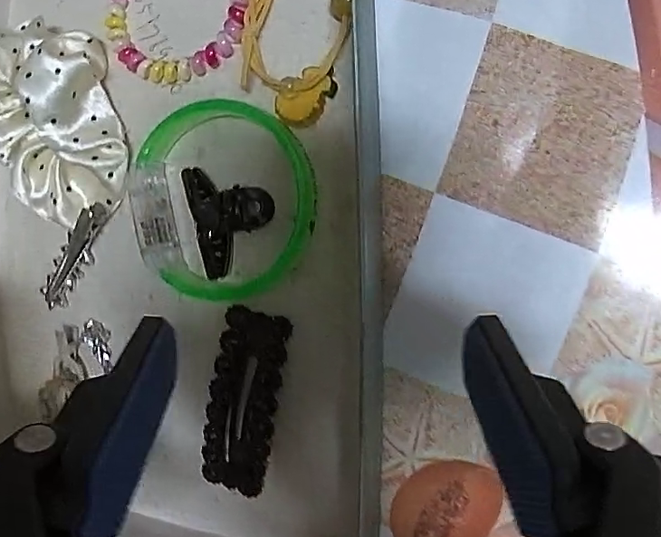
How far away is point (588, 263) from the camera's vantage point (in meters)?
0.18

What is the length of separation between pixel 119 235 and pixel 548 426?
0.656 feet

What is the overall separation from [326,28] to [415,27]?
34mm

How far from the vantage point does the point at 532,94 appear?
184 millimetres

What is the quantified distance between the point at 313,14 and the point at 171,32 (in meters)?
0.07

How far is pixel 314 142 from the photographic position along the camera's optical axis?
20.4 centimetres

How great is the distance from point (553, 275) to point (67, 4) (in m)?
0.26

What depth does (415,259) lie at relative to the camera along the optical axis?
202 mm

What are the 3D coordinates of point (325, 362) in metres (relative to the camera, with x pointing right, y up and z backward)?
(-0.002, -0.036, -0.212)

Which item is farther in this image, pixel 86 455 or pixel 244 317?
pixel 244 317

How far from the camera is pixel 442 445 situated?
0.20 m

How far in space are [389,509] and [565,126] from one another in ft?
0.54

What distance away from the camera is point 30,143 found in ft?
0.73

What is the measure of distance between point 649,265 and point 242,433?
167 millimetres

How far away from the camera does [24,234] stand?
25.4 centimetres

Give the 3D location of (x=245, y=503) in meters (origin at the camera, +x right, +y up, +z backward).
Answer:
(-0.036, -0.105, -0.230)

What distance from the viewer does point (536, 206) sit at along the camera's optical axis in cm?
18.7

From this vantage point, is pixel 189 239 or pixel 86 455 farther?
pixel 189 239

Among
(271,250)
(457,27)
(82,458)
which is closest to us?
(82,458)

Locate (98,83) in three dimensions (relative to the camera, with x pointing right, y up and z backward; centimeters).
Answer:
(-10.2, 7.8, -21.9)

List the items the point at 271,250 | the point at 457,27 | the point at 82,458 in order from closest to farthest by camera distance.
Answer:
1. the point at 82,458
2. the point at 457,27
3. the point at 271,250

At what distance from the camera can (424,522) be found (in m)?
0.21

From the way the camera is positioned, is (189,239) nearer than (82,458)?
No
